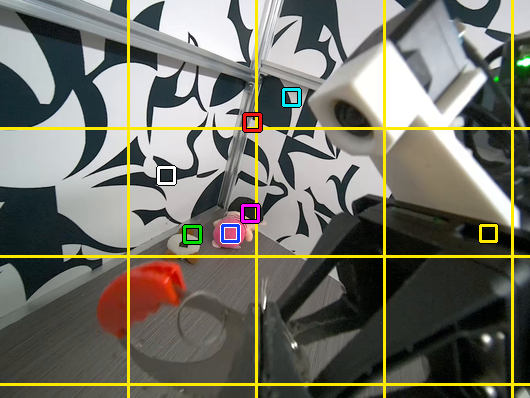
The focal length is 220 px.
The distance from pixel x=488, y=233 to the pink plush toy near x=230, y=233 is 22 inches.
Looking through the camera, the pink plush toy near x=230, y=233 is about 24 inches away.
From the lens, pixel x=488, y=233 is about 3 inches away.
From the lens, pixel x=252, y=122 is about 28 inches away.
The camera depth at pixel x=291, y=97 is 25 inches.
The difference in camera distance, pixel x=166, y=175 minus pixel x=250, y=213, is -5 inches.
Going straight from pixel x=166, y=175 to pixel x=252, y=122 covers 13 inches.
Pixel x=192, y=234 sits 23 inches from the camera.
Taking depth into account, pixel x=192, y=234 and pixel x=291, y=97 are 18 inches apart.
